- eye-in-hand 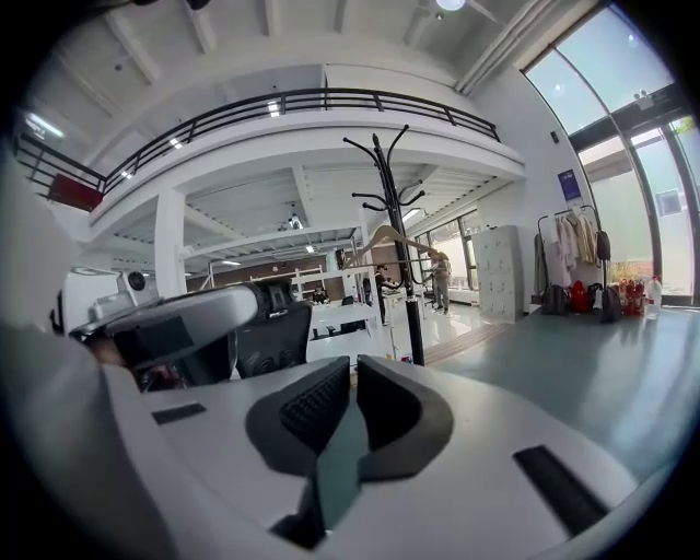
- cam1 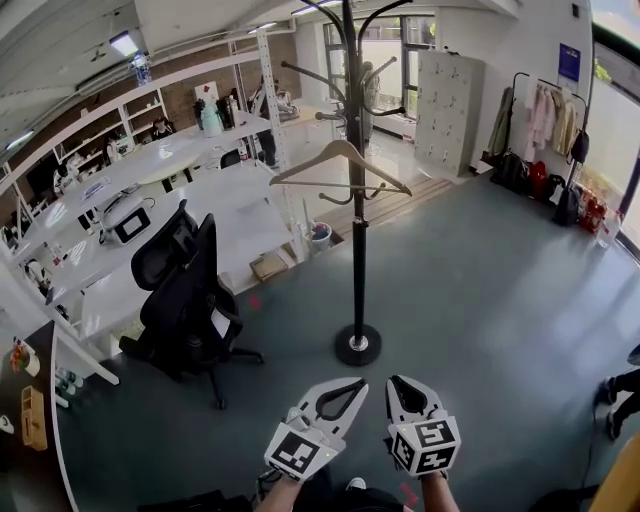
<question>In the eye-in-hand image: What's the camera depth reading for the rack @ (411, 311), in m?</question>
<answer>Approx. 0.65 m.</answer>
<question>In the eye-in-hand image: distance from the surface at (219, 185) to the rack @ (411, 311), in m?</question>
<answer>Approx. 2.86 m.</answer>
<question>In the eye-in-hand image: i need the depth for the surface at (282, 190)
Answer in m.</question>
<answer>Approx. 2.43 m.</answer>
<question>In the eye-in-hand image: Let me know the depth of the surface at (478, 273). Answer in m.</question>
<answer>Approx. 3.05 m.</answer>
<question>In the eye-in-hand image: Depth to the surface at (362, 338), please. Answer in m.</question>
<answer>Approx. 1.82 m.</answer>
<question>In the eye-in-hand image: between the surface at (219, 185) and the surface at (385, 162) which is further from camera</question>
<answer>The surface at (219, 185).</answer>
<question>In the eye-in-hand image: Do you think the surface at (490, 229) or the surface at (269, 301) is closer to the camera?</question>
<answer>The surface at (269, 301).</answer>
